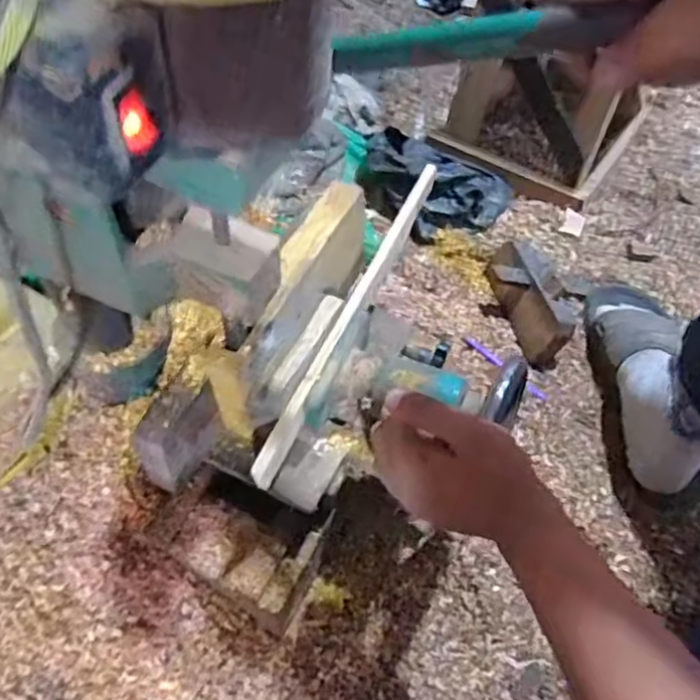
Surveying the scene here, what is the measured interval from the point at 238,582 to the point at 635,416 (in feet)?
1.53

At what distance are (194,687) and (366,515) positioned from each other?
22.2 centimetres

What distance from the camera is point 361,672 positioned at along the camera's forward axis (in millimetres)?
633

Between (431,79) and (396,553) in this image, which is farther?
(431,79)

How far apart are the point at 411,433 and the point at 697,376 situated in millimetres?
379

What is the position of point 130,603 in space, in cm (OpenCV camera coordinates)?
(-18.9, 21.8, 56.7)

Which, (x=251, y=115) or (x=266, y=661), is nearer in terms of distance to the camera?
(x=251, y=115)

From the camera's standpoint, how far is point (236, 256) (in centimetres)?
40.1

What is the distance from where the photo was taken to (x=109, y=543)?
57.0 centimetres

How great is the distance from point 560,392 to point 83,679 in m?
0.60

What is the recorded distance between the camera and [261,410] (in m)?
0.52

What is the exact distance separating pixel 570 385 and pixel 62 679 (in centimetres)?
63.5

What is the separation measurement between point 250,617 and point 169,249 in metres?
0.38

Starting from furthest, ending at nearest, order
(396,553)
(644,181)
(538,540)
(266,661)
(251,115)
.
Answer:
(644,181) → (396,553) → (266,661) → (538,540) → (251,115)

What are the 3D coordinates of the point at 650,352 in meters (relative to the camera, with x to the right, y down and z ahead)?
(0.353, 0.003, 0.778)

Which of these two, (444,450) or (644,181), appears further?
(644,181)

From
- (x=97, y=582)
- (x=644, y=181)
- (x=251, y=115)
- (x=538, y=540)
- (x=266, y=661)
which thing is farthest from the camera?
(x=644, y=181)

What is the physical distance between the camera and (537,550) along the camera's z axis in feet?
1.31

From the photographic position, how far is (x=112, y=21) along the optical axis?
0.700ft

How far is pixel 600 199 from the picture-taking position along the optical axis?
1.05 meters

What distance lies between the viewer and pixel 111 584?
1.836 ft

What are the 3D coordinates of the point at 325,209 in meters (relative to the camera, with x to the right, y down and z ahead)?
(-0.021, -0.121, 0.568)

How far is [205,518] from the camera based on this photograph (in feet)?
1.93
